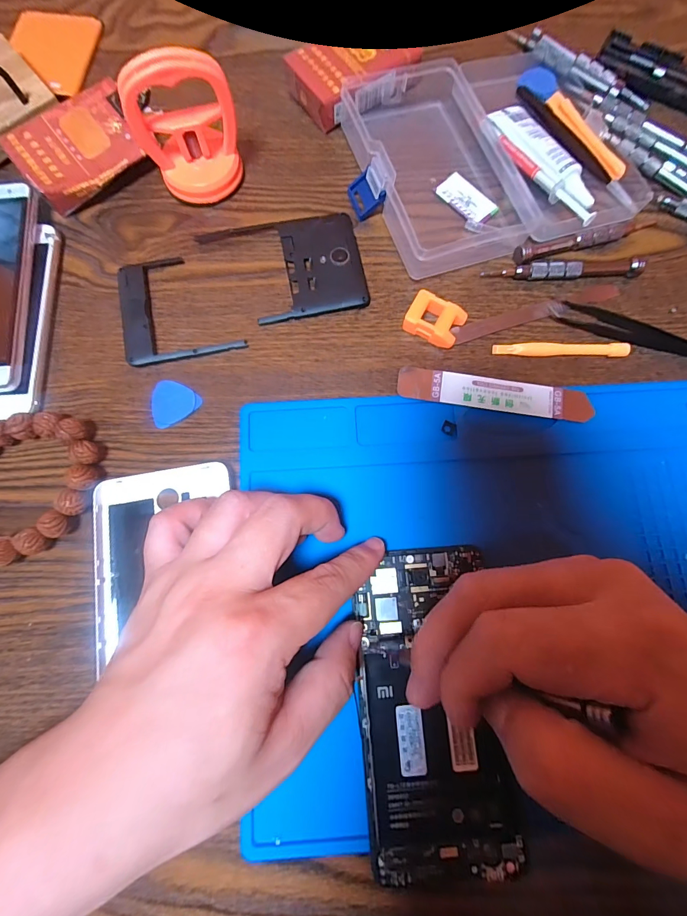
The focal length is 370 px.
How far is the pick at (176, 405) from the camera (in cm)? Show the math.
Edge pixels: (149, 404), (202, 404)
True size ≈ 3.2 cm
Apparent size = 202 − 149 = 53 px
Depth = focal length × true size / apparent size = 370 × 3.2 / 53 = 22.3 cm
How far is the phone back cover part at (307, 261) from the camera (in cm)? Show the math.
Edge pixels: (198, 241), (349, 215)
True size ≈ 10.1 cm
Apparent size = √((349 − 198)² + (241 − 215)²) = 153 px
Depth = focal length × true size / apparent size = 370 × 10.1 / 153 = 24.4 cm
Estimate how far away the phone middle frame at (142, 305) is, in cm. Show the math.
Edge pixels: (126, 360), (246, 340)
True size ≈ 7.8 cm
Apparent size = √((246 − 126)² + (360 − 340)²) = 122 px
Depth = focal length × true size / apparent size = 370 × 7.8 / 122 = 23.7 cm
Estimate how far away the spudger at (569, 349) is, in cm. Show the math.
Edge pixels: (492, 350), (631, 350)
True size ≈ 8.8 cm
Apparent size = 631 − 492 = 139 px
Depth = focal length × true size / apparent size = 370 × 8.8 / 139 = 23.4 cm
